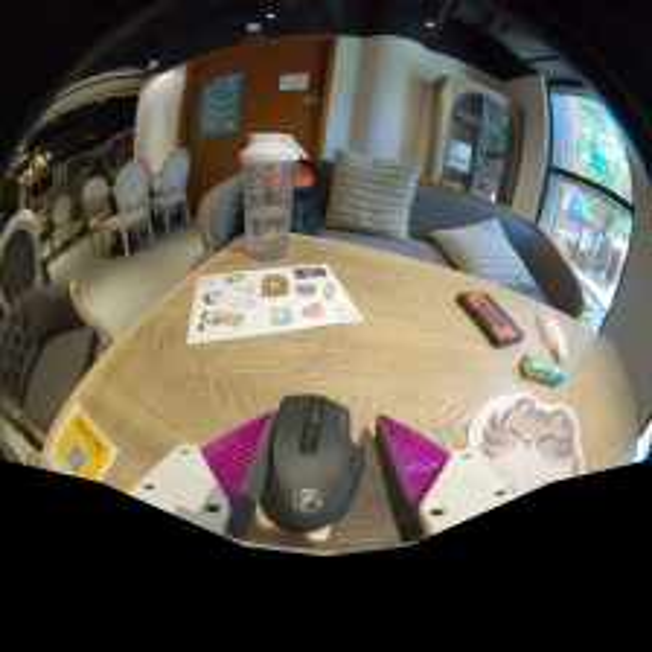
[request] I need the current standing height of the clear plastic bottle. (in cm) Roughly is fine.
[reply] It's 21 cm tall.
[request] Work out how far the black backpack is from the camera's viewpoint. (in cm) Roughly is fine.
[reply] Looks like 107 cm.
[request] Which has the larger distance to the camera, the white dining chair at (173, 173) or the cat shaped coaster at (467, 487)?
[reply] the white dining chair
